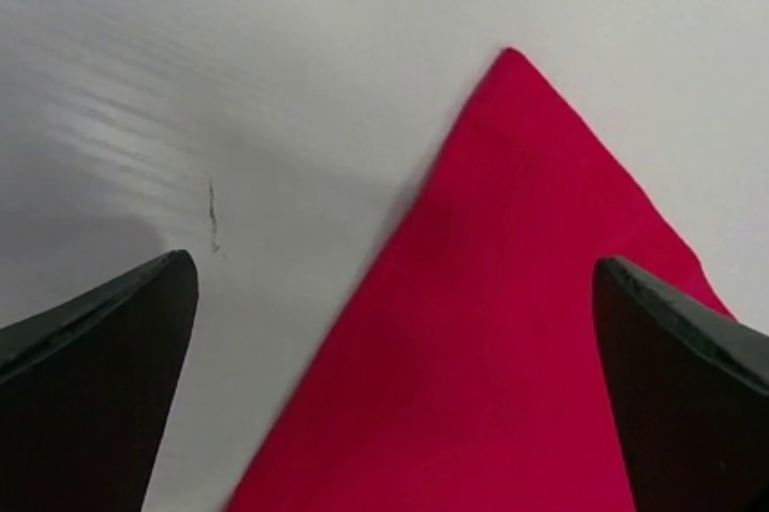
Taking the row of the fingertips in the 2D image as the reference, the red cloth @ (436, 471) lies below it.
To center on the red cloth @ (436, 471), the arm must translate right.
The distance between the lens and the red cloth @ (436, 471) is 210 millimetres.
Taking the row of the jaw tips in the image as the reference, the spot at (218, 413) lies below it.
